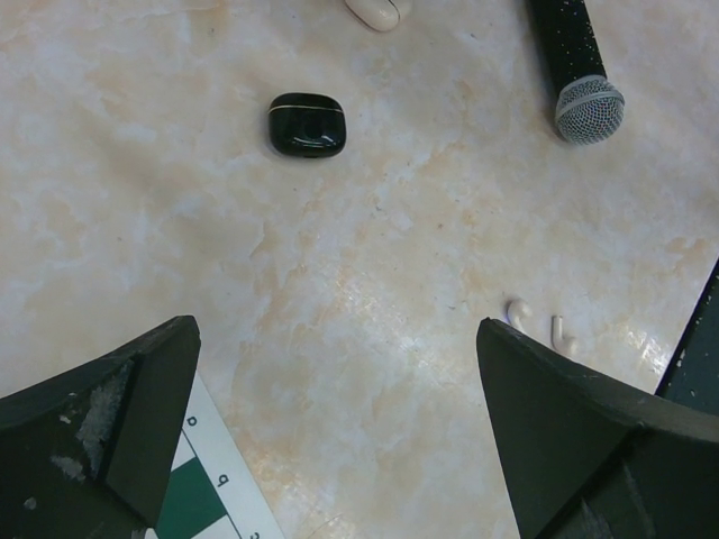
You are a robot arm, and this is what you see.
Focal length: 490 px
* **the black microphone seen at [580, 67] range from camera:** 40.4 cm
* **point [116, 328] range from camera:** 27.3 cm
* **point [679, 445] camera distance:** 6.3 cm
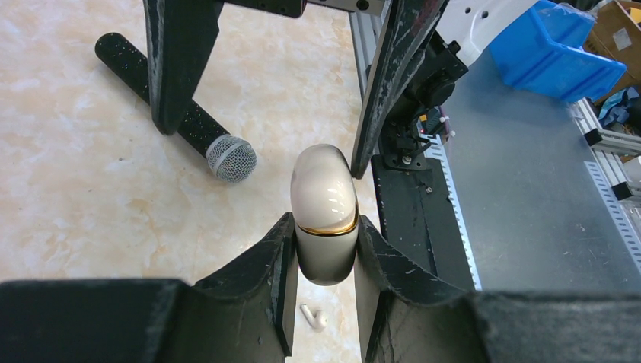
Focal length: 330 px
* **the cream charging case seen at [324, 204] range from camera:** 10.8 cm
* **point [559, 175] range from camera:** 58.7 cm
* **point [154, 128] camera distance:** 38.1 cm
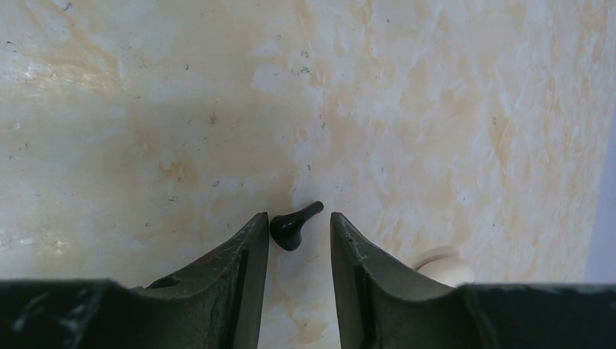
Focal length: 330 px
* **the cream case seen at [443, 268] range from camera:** 21.3 cm
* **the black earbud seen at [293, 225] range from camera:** 15.6 cm
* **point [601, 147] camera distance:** 38.4 cm
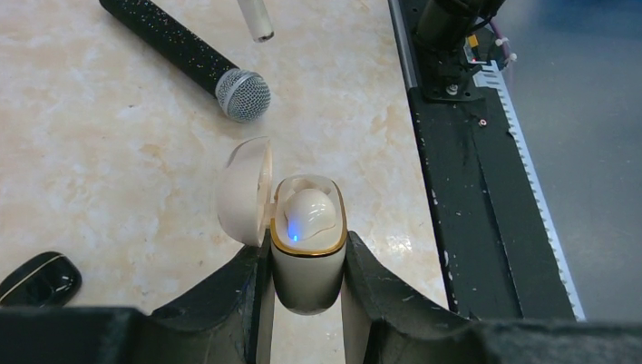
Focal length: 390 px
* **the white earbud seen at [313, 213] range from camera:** 10.9 cm
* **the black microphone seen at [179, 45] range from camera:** 39.8 cm
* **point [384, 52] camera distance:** 49.9 cm
